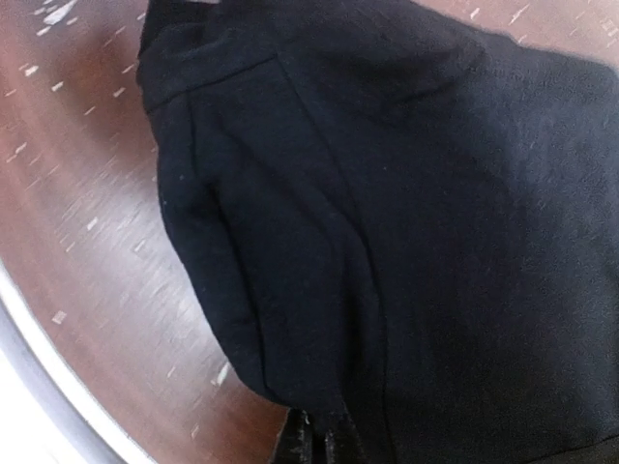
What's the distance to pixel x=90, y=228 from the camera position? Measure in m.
0.094
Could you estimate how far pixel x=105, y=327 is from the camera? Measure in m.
0.093
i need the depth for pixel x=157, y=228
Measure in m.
0.095
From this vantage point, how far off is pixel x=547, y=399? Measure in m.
0.090
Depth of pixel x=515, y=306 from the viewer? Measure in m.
0.095
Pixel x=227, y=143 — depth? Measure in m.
0.093
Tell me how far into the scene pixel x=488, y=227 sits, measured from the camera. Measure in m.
0.098
